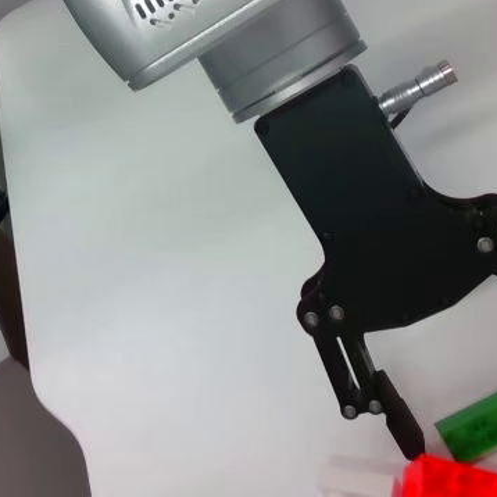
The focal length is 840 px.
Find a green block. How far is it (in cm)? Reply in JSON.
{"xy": [489, 424], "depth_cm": 33.6}
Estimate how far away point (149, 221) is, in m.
0.50
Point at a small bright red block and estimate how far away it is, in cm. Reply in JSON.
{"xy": [431, 476], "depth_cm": 32.3}
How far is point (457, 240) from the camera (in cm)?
28.2
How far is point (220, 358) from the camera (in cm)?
42.2
